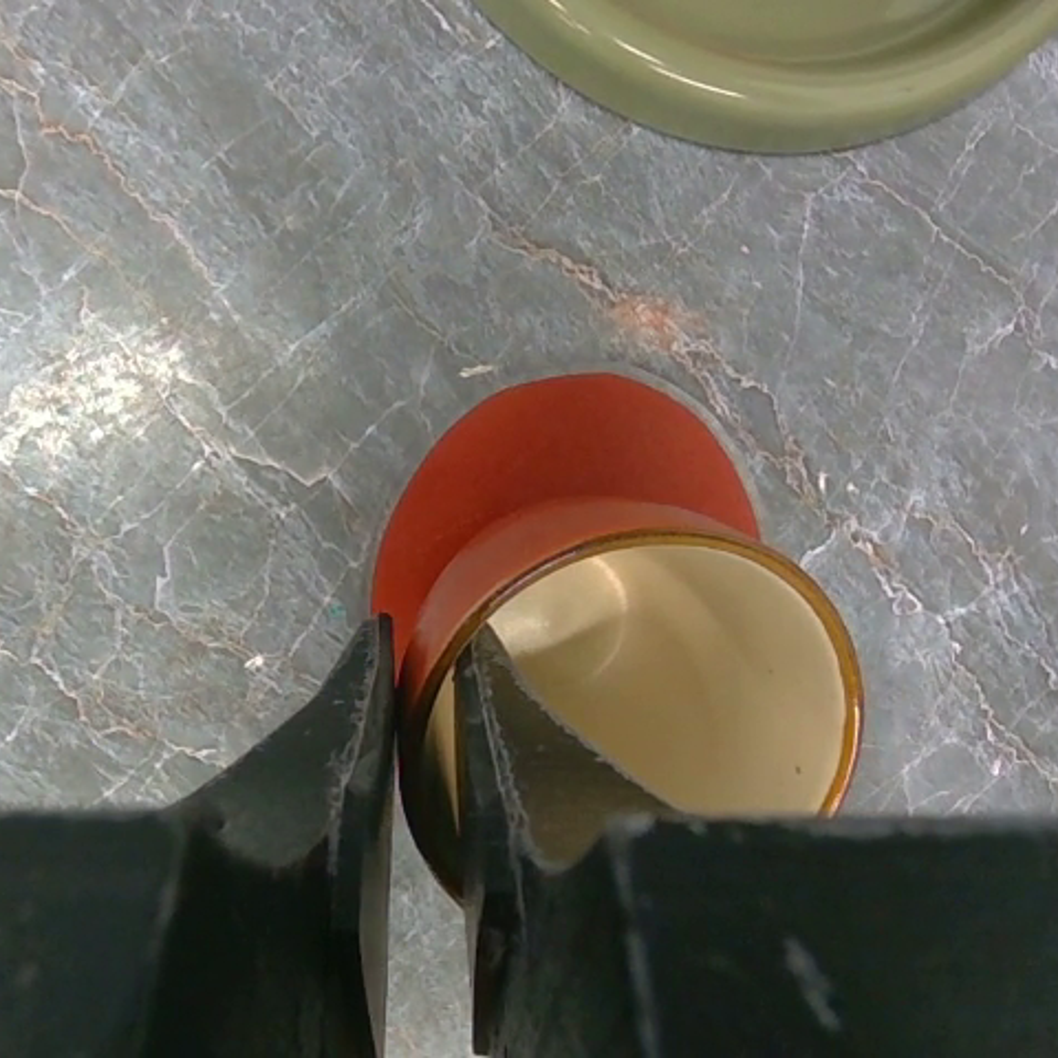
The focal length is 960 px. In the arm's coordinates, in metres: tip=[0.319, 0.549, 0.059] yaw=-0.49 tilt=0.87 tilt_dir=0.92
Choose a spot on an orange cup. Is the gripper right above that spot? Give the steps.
Orange cup: at (655, 673)
Where the gripper would land: (428, 639)
Error right in the picture ≈ 0.041 m
Error up in the picture ≈ -0.007 m
Picture right, in the arm's axes = (cos(yaw), sin(yaw)) = (cos(-0.49), sin(-0.49)) = (0.882, -0.471)
Picture up, in the arm's axes = (-sin(yaw), cos(yaw)) = (0.471, 0.882)
Move = error right × picture right + error up × picture up = 0.041 × (0.882, -0.471) + (-0.007) × (0.471, 0.882) = (0.033, -0.025) m
Target = tip + move = (0.319, 0.549) + (0.033, -0.025) = (0.352, 0.524) m
Distance to move = √(0.033² + (-0.025)²) = 0.041 m
Lined up (within 0.02 m)? 0.041 ≥ 0.02, so no
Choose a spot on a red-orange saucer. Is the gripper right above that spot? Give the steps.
Red-orange saucer: at (534, 463)
Where the gripper would land: (428, 639)
Error right in the picture ≈ 0.027 m
Error up in the picture ≈ 0.029 m
Picture right, in the arm's axes = (cos(yaw), sin(yaw)) = (cos(-0.49), sin(-0.49)) = (0.882, -0.471)
Picture up, in the arm's axes = (-sin(yaw), cos(yaw)) = (0.471, 0.882)
Move = error right × picture right + error up × picture up = 0.027 × (0.882, -0.471) + 0.029 × (0.471, 0.882) = (0.037, 0.013) m
Target = tip + move = (0.319, 0.549) + (0.037, 0.013) = (0.356, 0.562) m
Distance to move = √(0.037² + 0.013²) = 0.039 m
Lined up (within 0.02 m)? 0.039 ≥ 0.02, so no
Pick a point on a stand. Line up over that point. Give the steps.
Stand: at (776, 67)
Where the gripper would land: (428, 639)
Error right in the picture ≈ 0.072 m
Error up in the picture ≈ 0.105 m
Picture right, in the arm's axes = (cos(yaw), sin(yaw)) = (cos(-0.49), sin(-0.49)) = (0.882, -0.471)
Picture up, in the arm's axes = (-sin(yaw), cos(yaw)) = (0.471, 0.882)
Move = error right × picture right + error up × picture up = 0.072 × (0.882, -0.471) + 0.105 × (0.471, 0.882) = (0.113, 0.059) m
Target = tip + move = (0.319, 0.549) + (0.113, 0.059) = (0.432, 0.608) m
Distance to move = √(0.113² + 0.059²) = 0.127 m
Lined up before moving (within 0.02 m)? 0.127 ≥ 0.02, so no
